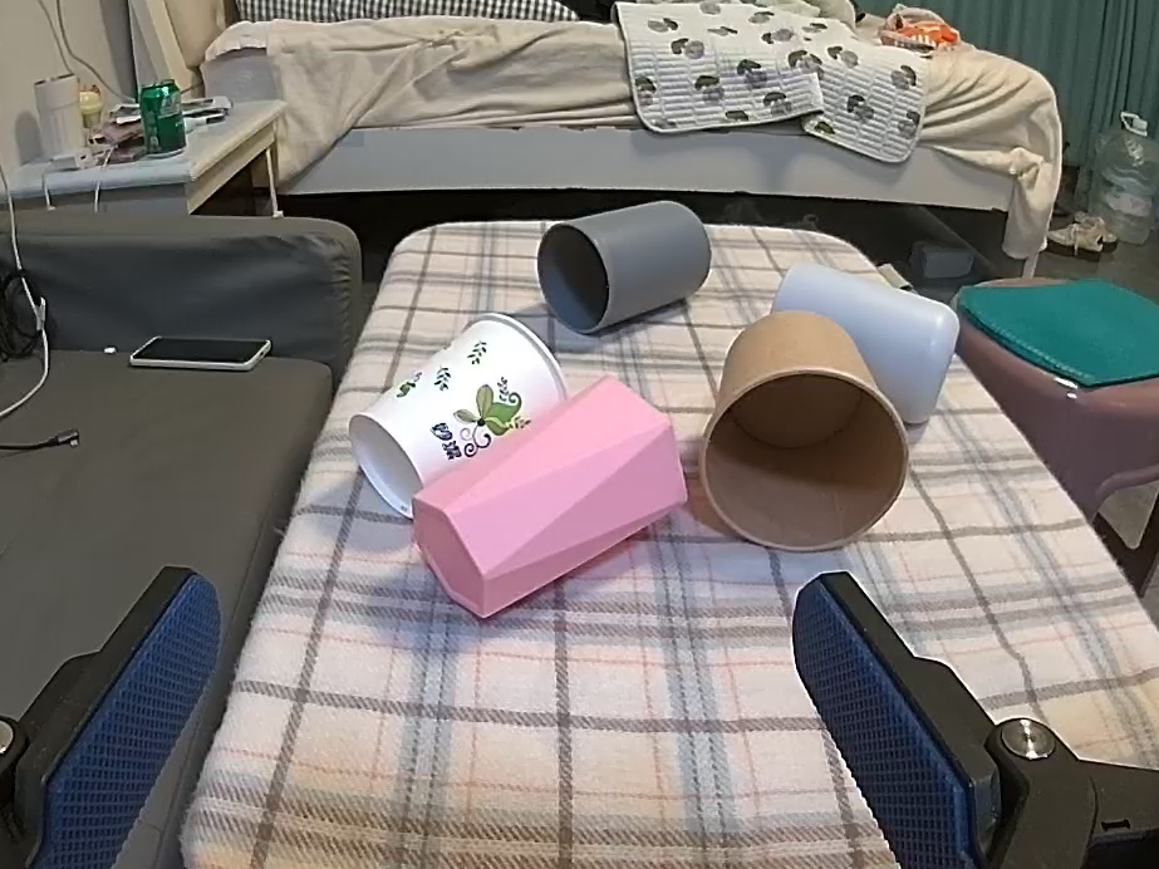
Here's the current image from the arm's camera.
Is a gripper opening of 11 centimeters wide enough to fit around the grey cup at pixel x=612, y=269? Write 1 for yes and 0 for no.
1
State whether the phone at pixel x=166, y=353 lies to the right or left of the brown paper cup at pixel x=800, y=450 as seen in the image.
left
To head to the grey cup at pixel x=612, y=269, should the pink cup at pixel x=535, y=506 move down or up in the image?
up
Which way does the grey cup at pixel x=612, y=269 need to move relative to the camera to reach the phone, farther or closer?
farther
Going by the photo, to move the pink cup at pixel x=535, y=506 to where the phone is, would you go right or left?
left
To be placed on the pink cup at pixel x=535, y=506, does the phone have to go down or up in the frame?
down
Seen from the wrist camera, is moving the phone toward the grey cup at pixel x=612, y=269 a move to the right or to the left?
right
